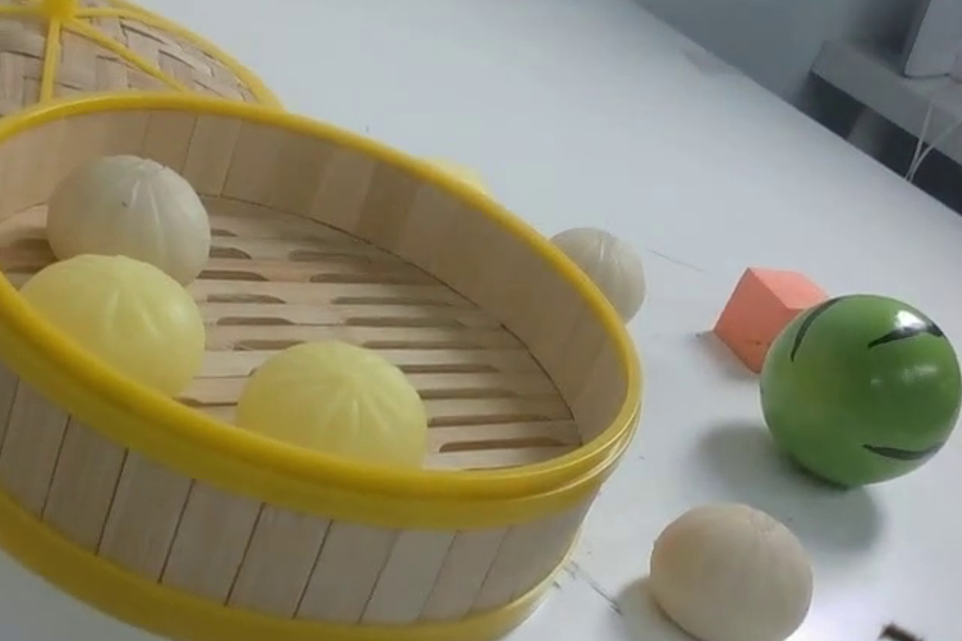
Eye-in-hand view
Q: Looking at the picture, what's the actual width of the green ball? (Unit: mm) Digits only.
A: 75
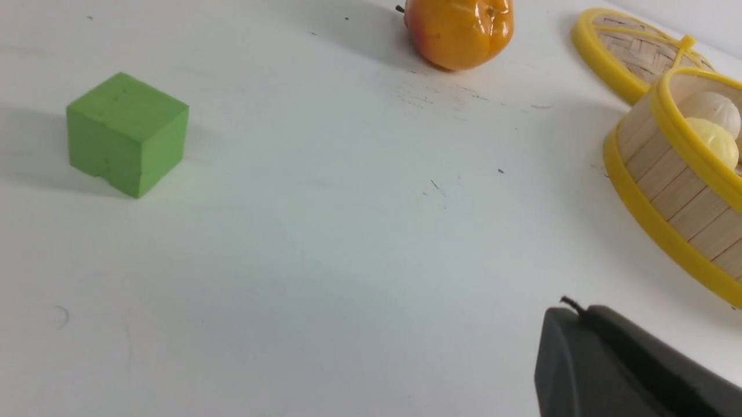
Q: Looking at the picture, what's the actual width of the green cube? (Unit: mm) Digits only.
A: 51
